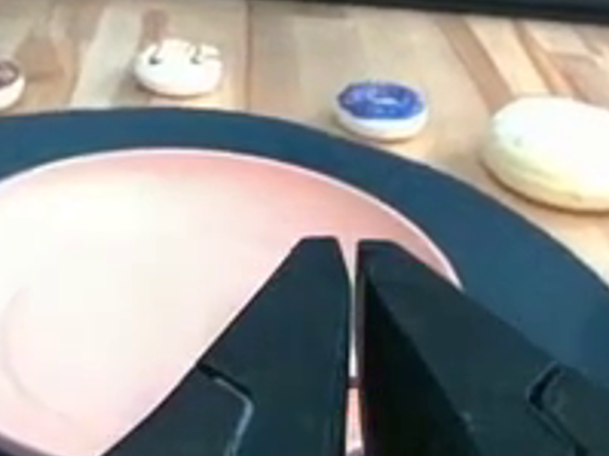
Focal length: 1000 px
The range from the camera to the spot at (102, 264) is 0.391 m.
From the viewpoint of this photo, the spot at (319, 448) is 0.065 m away.
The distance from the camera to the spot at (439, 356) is 0.078 m.
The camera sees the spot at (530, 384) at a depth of 0.073 m.
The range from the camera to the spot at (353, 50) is 0.655 m.
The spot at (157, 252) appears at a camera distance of 0.405 m.
